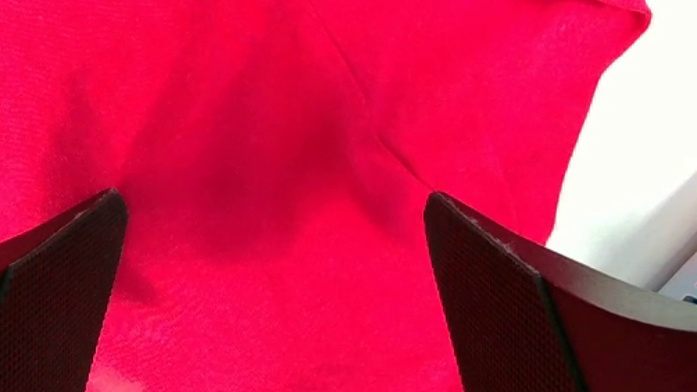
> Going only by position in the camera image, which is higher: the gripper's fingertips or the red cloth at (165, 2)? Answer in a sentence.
In the camera image, the red cloth at (165, 2) appears higher than the gripper's fingertips.
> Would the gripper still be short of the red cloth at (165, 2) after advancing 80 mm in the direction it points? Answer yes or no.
No
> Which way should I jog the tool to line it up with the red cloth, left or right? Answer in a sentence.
To line up with the red cloth, the gripper must shift left.
